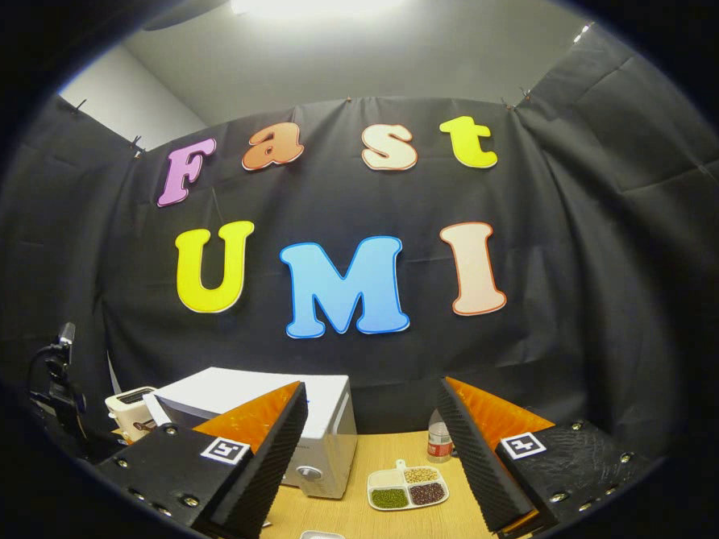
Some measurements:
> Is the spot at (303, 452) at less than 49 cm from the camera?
Yes.
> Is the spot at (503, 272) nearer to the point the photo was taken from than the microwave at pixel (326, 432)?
No.
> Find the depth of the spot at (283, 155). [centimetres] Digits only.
77.6
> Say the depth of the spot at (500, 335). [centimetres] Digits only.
64.4
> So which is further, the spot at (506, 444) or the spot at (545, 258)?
spot at (545, 258)
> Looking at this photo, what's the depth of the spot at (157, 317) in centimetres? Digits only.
69.0
